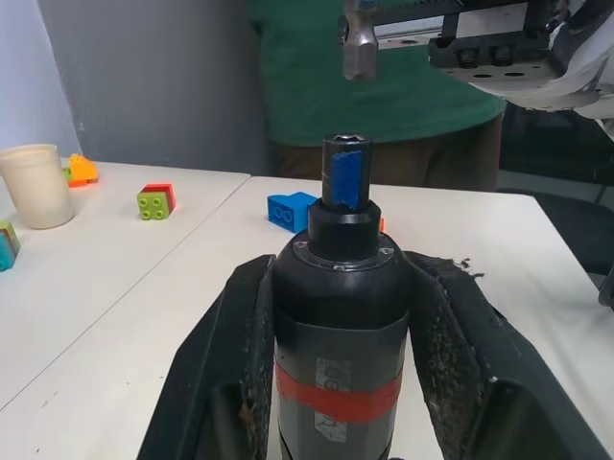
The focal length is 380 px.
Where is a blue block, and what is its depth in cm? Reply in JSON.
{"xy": [289, 210], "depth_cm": 41.6}
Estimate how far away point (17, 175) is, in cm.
40.8
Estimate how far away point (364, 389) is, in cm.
8.7
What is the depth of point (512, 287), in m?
0.32
